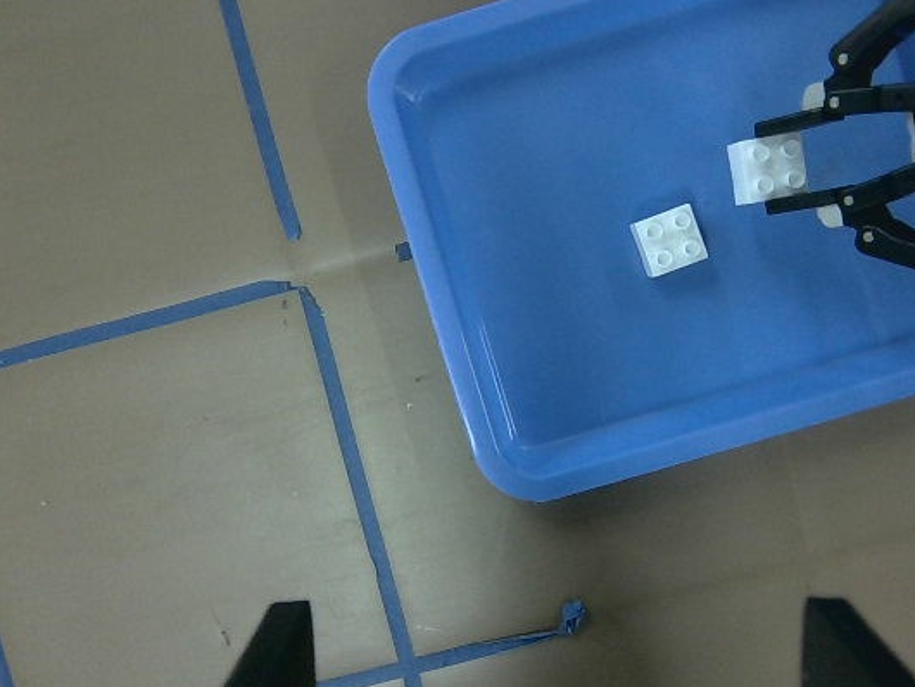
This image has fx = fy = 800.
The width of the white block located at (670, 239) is 34 millimeters.
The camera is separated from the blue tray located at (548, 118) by 458 millimeters.
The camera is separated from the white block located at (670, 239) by 441 millimeters.
